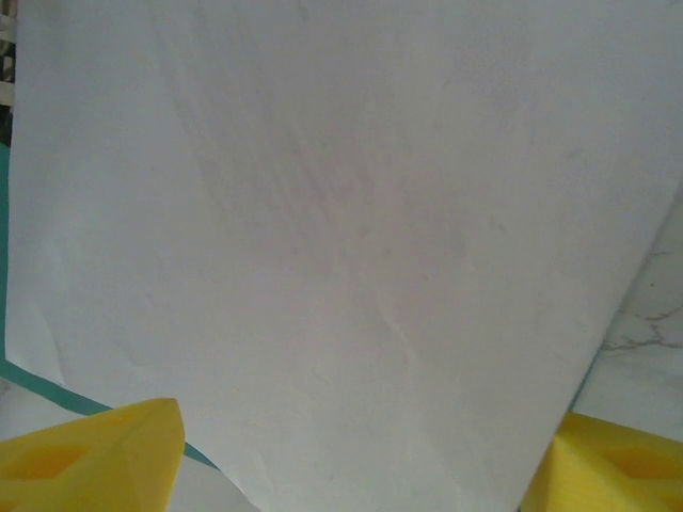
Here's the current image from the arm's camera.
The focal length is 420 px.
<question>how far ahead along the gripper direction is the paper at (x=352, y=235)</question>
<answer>about 58 mm</answer>
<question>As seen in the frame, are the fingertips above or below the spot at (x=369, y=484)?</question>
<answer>above</answer>
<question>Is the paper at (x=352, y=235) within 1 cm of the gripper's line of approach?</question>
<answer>no</answer>
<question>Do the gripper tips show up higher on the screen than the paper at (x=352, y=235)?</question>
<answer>no</answer>
